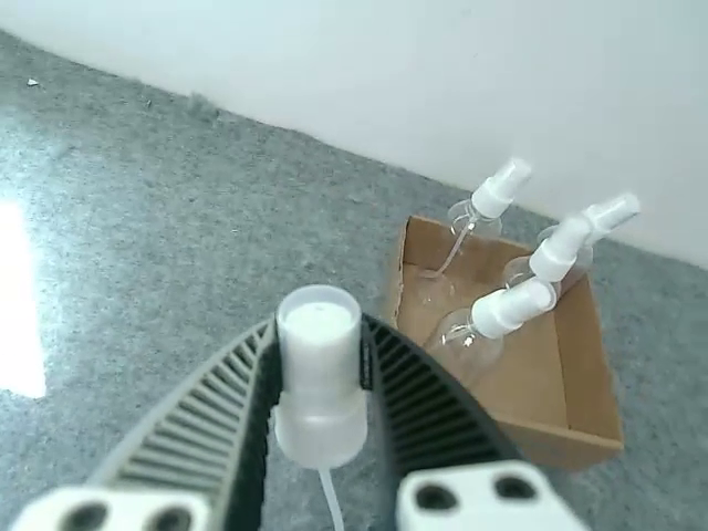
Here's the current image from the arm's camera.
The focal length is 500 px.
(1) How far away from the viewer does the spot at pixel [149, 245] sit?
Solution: 42.4 centimetres.
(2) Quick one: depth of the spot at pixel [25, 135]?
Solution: 46.3 centimetres.
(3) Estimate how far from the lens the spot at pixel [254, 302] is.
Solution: 40.9 centimetres.
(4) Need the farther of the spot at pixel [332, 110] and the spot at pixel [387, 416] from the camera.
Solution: The spot at pixel [332, 110].
